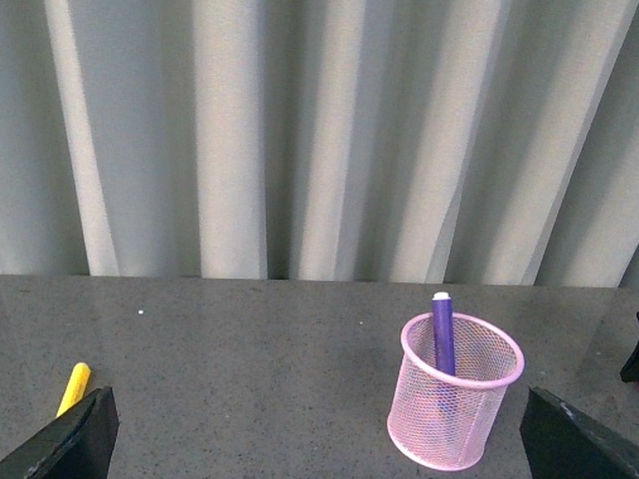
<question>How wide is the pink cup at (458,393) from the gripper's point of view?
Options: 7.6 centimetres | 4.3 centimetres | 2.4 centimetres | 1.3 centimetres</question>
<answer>7.6 centimetres</answer>
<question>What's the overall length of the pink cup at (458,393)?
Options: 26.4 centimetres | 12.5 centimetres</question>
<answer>12.5 centimetres</answer>
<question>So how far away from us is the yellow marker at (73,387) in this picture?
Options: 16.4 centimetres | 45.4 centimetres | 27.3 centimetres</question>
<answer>45.4 centimetres</answer>
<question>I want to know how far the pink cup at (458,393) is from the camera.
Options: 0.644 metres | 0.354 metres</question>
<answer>0.354 metres</answer>
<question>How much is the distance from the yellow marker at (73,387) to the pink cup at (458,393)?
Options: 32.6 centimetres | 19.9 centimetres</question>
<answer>32.6 centimetres</answer>
